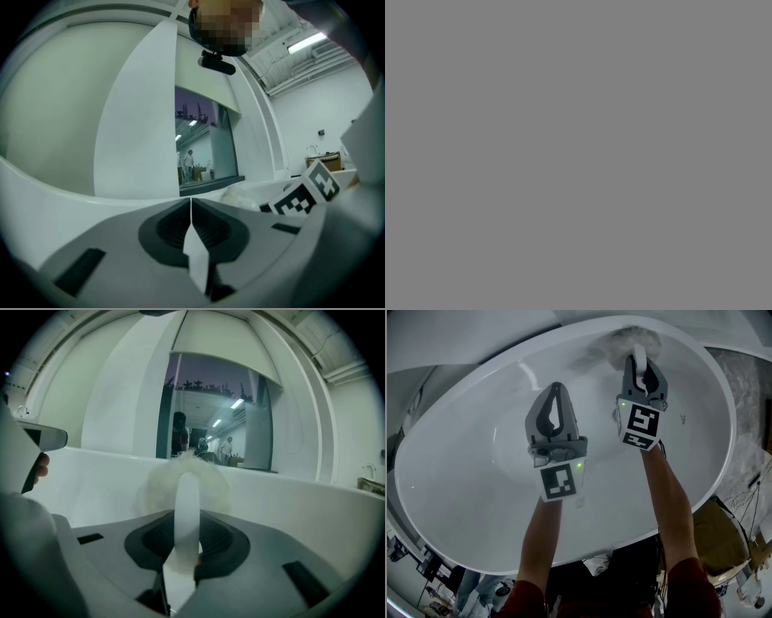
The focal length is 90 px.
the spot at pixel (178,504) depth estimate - 9.9cm.
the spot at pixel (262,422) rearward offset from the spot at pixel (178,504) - 55.3cm.
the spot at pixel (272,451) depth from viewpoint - 61.6cm.
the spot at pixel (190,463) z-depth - 13.1cm.
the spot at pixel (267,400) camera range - 58.2cm.
